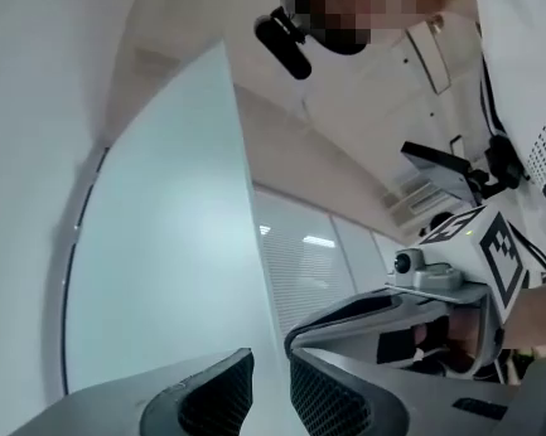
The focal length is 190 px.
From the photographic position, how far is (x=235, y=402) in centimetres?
6.5

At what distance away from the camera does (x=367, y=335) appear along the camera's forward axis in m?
0.080

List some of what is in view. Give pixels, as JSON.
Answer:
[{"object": "panel", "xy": [163, 227]}]

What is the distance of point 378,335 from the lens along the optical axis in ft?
0.260

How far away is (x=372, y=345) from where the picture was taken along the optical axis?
7.9 centimetres
